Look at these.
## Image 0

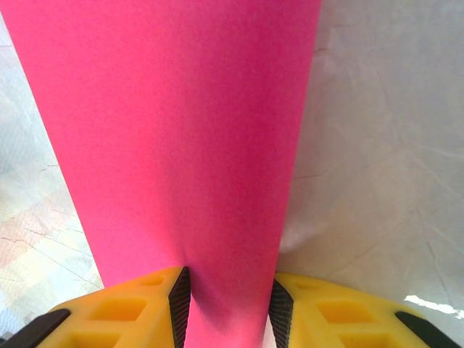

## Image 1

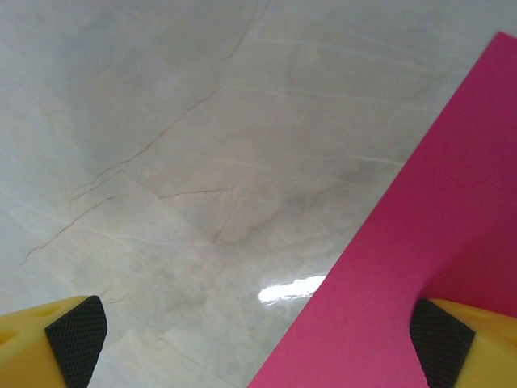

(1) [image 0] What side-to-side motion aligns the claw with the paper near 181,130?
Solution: 13 mm to the left to line up with the paper near 181,130.
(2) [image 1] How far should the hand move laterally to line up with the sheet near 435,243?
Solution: Maybe 46 mm to the right.
